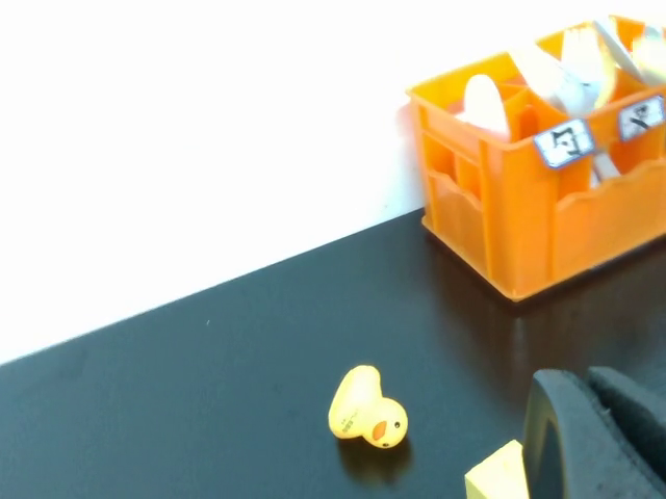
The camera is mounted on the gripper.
Input: Find the true width of the yellow duck.
Output: 4.6 cm
Input: Camera distance of the yellow duck?
Output: 38.1 cm
Input: How distant is the yellow duck seen at (366, 409) from the yellow cube seen at (505, 479)?
Output: 9.2 cm
